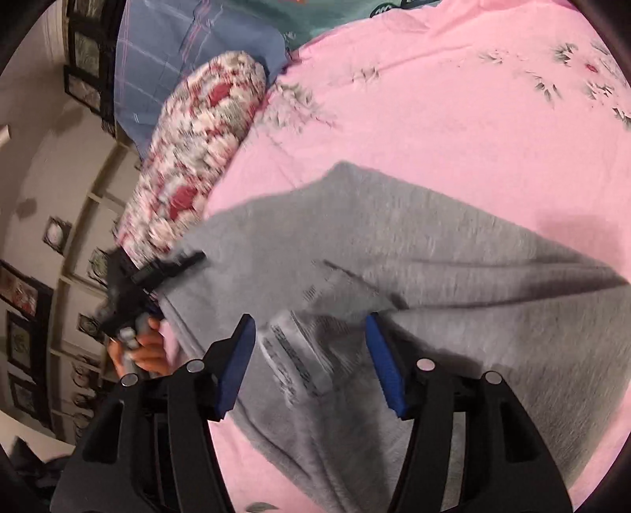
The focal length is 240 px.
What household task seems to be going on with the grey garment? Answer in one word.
Folding

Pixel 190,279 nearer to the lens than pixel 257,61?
yes

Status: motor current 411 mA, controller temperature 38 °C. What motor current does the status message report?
The motor current is reported as 411 mA.

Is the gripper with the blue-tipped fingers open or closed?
It is open

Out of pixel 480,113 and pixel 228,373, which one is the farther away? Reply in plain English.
Between pixel 480,113 and pixel 228,373, the greater distance from the camera belongs to pixel 480,113.

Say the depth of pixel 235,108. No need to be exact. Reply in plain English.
Along the camera's viewing axis, pixel 235,108 is 468 mm out.

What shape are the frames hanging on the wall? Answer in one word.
Rectangular

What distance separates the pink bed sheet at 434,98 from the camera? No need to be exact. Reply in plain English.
By my estimate, the pink bed sheet at 434,98 is 188 mm from the camera.

